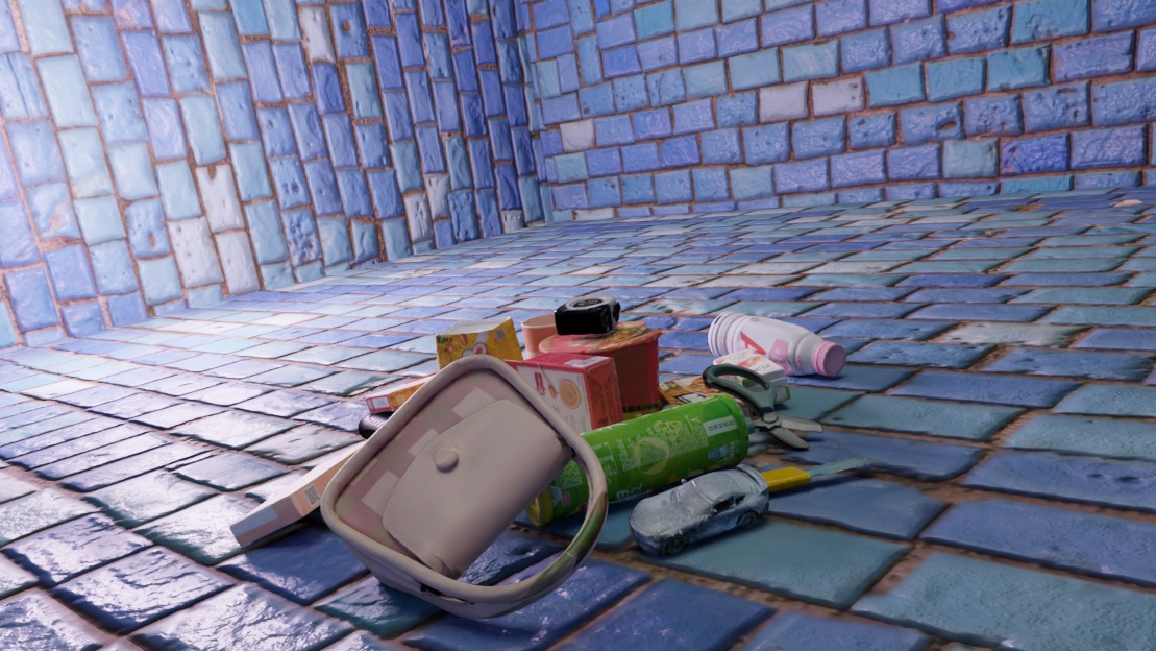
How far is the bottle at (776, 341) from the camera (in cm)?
121.3
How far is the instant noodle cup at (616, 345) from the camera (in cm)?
107.8
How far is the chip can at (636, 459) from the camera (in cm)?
87.9
